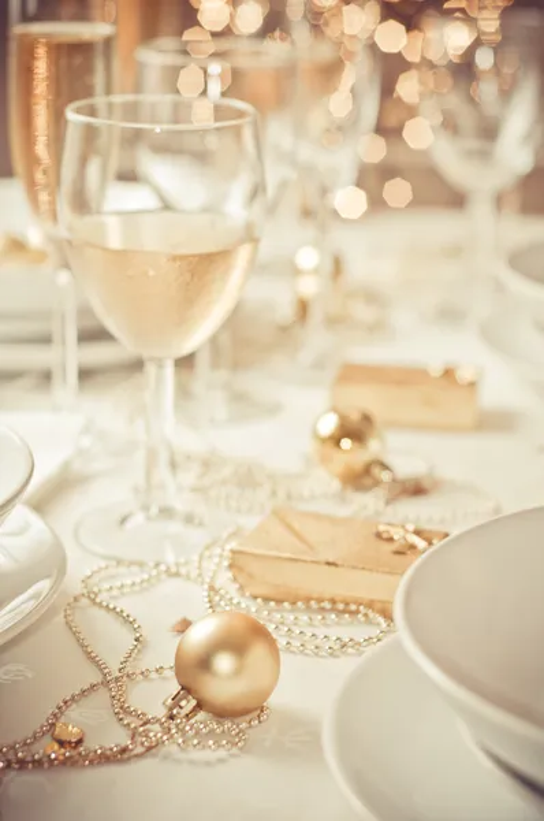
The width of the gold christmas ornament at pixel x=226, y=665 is 3.9 centimeters.
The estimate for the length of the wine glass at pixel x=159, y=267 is 18.2 centimeters.
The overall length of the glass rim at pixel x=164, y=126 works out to 7.4 centimeters.
